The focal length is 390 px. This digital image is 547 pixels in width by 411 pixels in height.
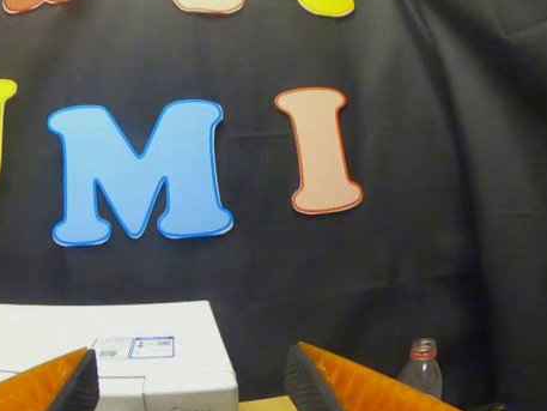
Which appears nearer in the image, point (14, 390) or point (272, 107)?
point (14, 390)

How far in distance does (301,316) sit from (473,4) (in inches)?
30.48

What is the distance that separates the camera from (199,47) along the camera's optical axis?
0.735 meters

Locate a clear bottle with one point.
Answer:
(420, 368)

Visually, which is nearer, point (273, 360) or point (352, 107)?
point (273, 360)

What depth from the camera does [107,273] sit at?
65.0cm

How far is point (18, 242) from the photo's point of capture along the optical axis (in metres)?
0.611

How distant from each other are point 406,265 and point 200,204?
0.419m

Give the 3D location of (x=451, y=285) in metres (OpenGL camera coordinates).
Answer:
(0.363, -0.180, -0.714)

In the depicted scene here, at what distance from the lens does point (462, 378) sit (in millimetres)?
684

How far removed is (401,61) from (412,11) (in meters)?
0.172

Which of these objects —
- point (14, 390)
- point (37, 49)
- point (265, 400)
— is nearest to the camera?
point (14, 390)

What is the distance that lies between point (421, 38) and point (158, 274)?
796 mm

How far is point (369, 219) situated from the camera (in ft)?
2.453

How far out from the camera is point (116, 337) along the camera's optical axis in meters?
0.342

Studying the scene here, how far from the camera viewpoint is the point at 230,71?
2.433 ft

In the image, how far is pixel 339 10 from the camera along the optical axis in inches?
31.97

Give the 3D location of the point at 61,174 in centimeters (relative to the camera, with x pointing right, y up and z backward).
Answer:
(-38.7, 6.6, -64.4)
